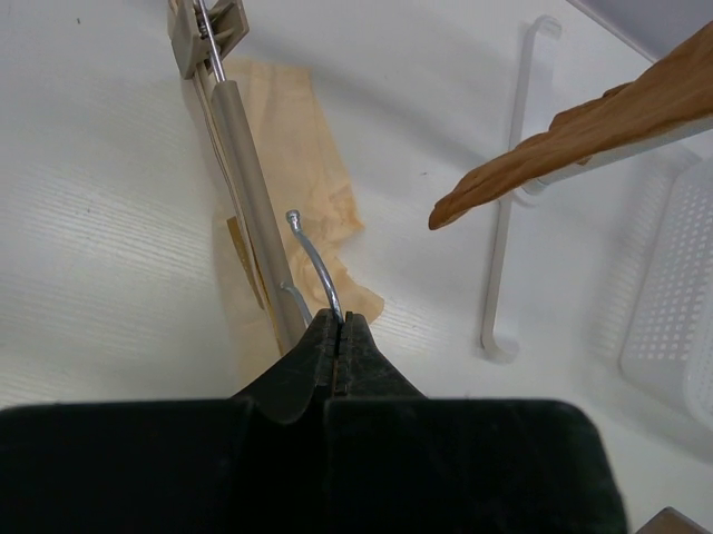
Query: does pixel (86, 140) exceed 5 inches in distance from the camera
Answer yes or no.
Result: Yes.
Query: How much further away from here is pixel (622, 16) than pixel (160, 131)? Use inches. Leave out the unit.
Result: 7.3
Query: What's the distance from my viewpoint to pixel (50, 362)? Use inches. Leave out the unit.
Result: 12.2
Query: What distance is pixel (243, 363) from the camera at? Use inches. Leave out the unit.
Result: 14.0
